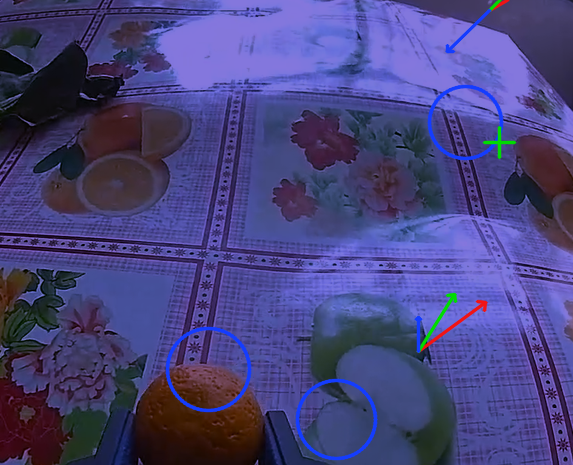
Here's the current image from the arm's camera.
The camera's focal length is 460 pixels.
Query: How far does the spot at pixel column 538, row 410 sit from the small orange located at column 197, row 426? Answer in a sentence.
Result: The Euclidean distance from the small orange located at column 197, row 426 to the spot at pixel column 538, row 410 measures 11.1 cm.
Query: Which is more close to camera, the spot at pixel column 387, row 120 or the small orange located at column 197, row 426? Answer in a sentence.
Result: In the comparison between the spot at pixel column 387, row 120 and the small orange located at column 197, row 426, the closer to the camera is the small orange located at column 197, row 426.
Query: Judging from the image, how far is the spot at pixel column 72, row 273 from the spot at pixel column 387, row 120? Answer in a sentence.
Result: Measured point to point, the spot at pixel column 72, row 273 and the spot at pixel column 387, row 120 are 18.2 cm apart.
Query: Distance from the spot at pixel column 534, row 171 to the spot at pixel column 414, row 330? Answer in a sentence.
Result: distance from the spot at pixel column 414, row 330 to the spot at pixel column 534, row 171 is roughly 14.4 cm
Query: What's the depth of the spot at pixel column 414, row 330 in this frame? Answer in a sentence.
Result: The z-distance from the camera to the spot at pixel column 414, row 330 is 15.6 cm.
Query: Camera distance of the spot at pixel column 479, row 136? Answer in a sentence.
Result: The spot at pixel column 479, row 136 is at a depth of 24.7 cm.
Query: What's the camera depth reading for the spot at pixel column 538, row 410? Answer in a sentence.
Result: Looking through the camera, the spot at pixel column 538, row 410 is about 12.6 cm away.
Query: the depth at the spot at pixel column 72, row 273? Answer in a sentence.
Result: From the lens, the spot at pixel column 72, row 273 is about 16.8 cm away.
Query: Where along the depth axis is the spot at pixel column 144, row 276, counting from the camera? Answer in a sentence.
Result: The z-distance from the camera to the spot at pixel column 144, row 276 is 17.0 cm.
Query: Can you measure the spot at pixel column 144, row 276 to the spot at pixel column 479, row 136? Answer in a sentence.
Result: The actual distance between the spot at pixel column 144, row 276 and the spot at pixel column 479, row 136 is close to 20.0 cm.
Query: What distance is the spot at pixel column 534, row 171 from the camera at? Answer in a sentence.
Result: The camera sees the spot at pixel column 534, row 171 at a depth of 23.3 cm.
